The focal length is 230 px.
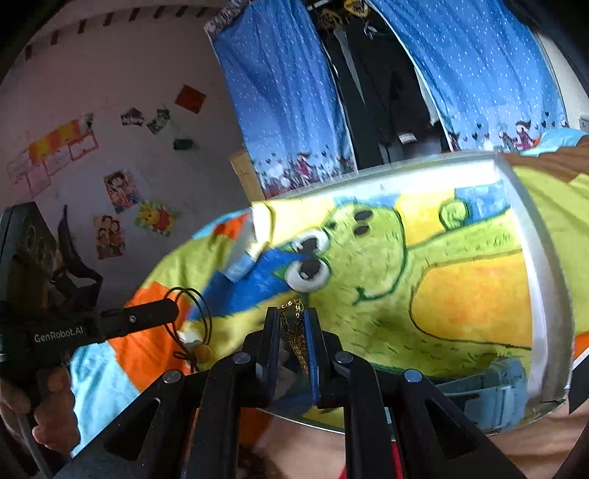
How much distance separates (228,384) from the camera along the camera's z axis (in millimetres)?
60

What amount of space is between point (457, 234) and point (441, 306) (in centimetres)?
7.3

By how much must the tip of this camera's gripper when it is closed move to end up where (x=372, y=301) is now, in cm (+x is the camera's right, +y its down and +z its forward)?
(7.2, 0.3, 6.2)

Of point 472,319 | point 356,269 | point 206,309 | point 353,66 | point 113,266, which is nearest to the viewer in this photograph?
point 472,319

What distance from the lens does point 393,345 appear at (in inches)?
6.24

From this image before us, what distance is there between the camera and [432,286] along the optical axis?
165 mm

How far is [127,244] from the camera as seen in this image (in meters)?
1.58

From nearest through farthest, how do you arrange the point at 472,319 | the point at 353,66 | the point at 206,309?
the point at 472,319
the point at 206,309
the point at 353,66

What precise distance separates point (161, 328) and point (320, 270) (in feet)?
0.98

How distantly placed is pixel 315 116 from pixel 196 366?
3.349 ft

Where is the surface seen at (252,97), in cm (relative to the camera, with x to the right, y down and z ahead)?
(-20.5, -85.8, 99.5)

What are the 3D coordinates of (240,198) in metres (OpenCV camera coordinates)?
(-0.559, -0.649, 2.448)

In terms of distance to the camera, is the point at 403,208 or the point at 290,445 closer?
the point at 290,445

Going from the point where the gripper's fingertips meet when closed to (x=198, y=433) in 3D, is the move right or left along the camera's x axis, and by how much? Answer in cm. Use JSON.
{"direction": "left", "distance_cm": 2.4}

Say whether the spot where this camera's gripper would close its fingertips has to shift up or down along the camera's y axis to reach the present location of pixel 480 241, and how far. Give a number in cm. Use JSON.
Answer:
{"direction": "up", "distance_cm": 5.0}

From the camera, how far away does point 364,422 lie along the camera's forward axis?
0.150 ft

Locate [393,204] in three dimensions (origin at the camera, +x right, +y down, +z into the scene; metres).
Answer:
(0.117, -0.060, 0.235)

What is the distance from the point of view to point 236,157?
151.7cm

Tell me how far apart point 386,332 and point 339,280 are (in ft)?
0.24

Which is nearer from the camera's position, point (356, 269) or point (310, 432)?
point (310, 432)

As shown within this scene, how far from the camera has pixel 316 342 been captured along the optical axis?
0.09 metres

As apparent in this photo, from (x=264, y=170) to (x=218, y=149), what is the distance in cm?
135.9

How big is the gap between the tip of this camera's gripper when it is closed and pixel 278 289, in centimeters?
13.3

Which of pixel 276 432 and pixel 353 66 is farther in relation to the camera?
pixel 353 66

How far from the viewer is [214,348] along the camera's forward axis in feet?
0.79

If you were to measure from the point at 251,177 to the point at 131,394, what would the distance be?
153.8cm

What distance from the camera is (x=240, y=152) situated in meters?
1.49
